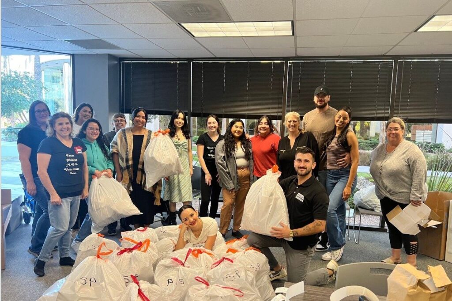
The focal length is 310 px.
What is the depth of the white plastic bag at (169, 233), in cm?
282.2
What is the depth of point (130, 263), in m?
2.109
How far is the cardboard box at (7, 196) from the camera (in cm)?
354.1
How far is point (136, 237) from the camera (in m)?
2.586
